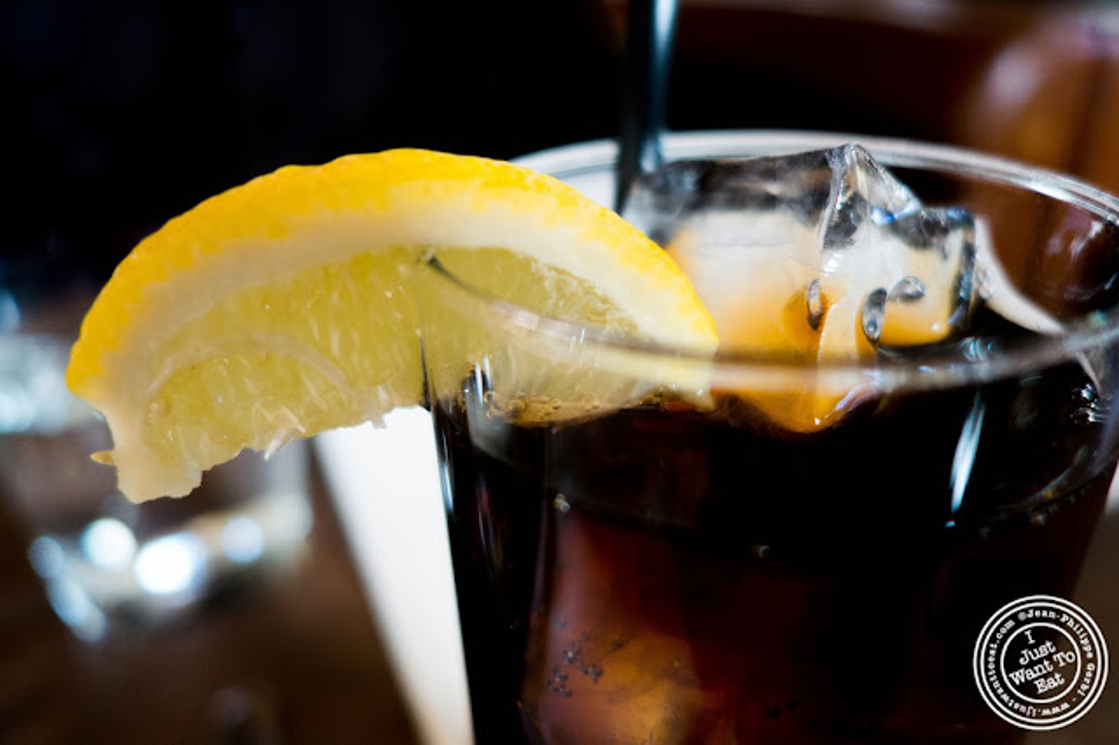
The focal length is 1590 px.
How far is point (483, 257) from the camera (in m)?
0.140
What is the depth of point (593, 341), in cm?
12.5
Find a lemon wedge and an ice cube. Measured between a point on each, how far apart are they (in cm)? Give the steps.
Lemon wedge: at (340, 303), depth ≈ 14.3 cm
Ice cube: at (812, 257), depth ≈ 16.2 cm
Offset across the image ≈ 4.6 cm
Depth offset = 16.2 − 14.3 = 1.9 cm
Total distance = √(offset across the image² + depth offset²) = √(4.6² + 1.9²) = 5.0 cm
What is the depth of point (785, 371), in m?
0.121
